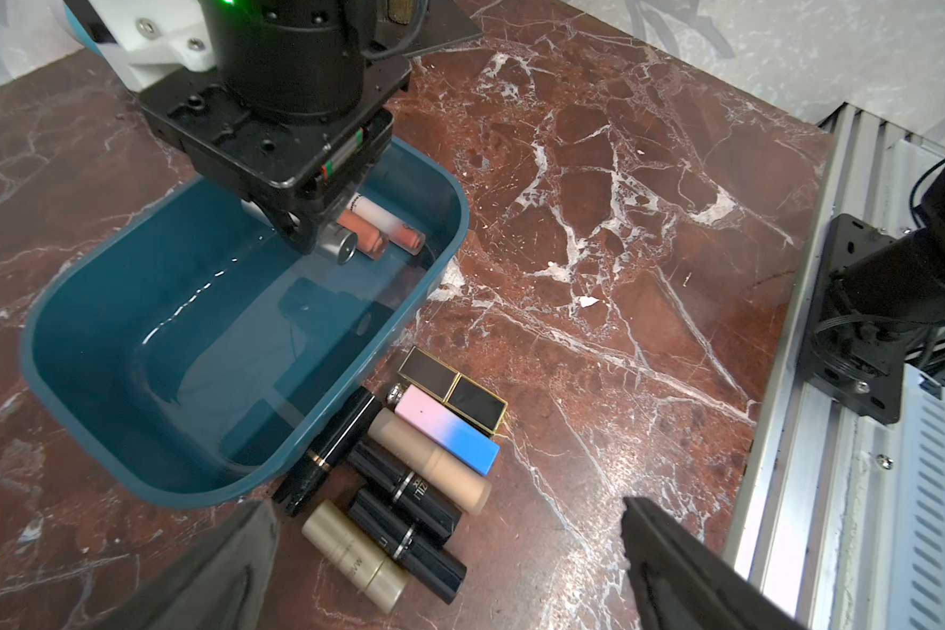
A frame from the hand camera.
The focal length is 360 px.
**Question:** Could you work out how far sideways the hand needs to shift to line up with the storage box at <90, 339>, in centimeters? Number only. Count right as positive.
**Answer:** -21.6

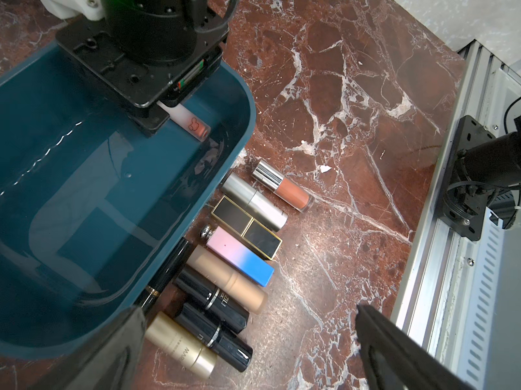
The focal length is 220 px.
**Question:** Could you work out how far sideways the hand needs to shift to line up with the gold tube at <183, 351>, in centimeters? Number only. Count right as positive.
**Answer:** -5.3

